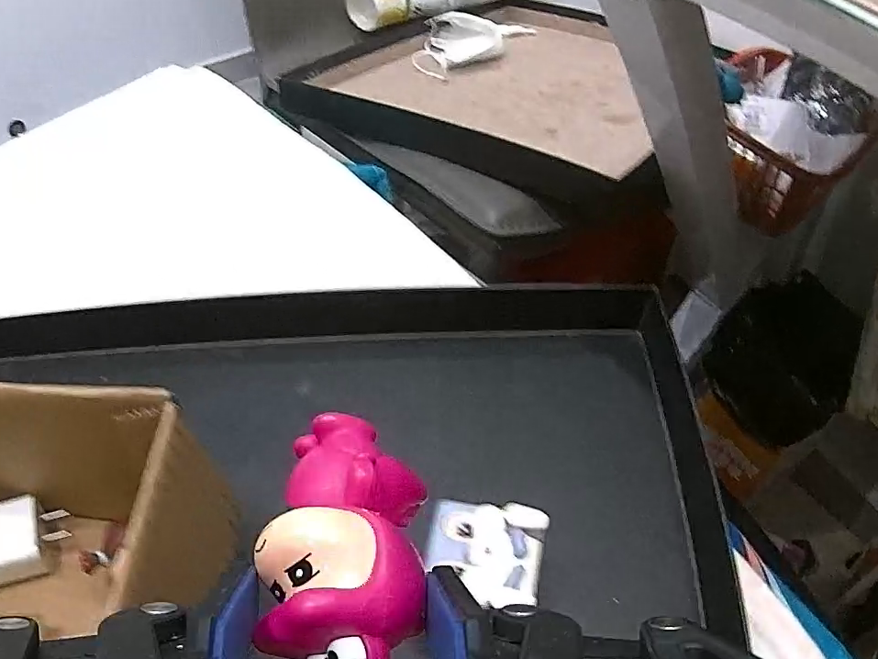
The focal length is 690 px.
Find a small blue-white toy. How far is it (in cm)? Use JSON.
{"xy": [493, 544], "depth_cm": 24.9}
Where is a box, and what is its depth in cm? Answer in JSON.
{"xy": [2, 471], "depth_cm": 28.4}
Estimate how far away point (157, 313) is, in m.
0.356
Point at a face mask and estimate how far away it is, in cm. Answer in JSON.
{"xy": [461, 44], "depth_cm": 63.8}
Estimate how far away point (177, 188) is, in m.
0.489
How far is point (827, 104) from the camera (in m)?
0.437
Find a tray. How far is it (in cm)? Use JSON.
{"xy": [506, 407], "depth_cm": 33.0}
